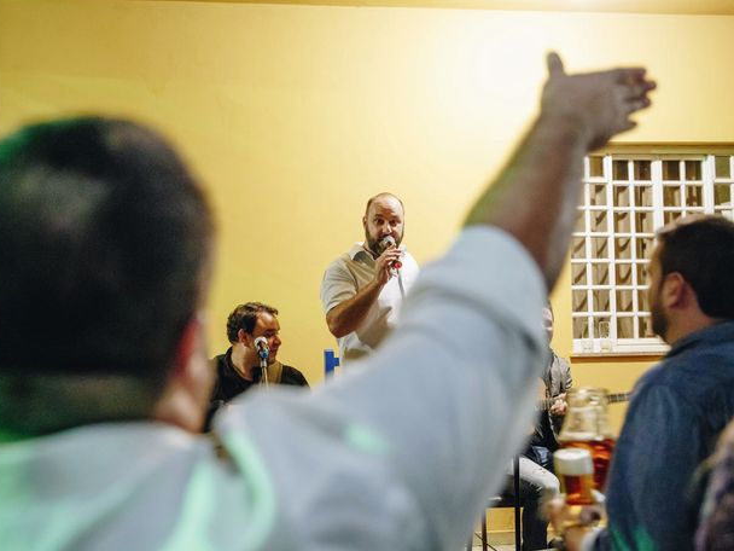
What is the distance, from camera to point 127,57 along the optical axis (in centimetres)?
510

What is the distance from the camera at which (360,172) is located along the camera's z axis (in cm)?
516

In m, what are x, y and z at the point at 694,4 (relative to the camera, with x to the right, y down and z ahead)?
(2.19, -1.81, 5.35)

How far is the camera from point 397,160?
5180 millimetres

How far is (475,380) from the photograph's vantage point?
0.43 m

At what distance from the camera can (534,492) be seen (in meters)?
3.88

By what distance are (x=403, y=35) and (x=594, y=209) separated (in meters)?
1.76

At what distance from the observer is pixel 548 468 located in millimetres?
4125

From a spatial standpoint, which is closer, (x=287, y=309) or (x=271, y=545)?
(x=271, y=545)

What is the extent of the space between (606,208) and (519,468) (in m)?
2.36

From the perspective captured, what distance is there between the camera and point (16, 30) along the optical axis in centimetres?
503

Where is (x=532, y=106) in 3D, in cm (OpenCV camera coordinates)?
(109, -111, 526)

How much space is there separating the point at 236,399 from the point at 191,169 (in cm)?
357

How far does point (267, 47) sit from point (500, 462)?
5024 mm

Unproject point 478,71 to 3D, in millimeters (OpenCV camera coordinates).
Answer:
(738, -1344, 5292)

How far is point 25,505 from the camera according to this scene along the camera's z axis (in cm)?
38

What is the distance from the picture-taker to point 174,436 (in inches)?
16.7

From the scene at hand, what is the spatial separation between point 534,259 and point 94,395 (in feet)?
0.88

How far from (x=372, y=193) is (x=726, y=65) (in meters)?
2.60

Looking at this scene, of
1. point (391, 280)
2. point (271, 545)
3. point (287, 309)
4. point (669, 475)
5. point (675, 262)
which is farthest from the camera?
point (287, 309)

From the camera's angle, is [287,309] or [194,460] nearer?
[194,460]

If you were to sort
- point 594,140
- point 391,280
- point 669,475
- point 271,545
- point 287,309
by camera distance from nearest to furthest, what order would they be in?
point 271,545
point 594,140
point 669,475
point 391,280
point 287,309

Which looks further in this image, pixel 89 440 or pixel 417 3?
pixel 417 3
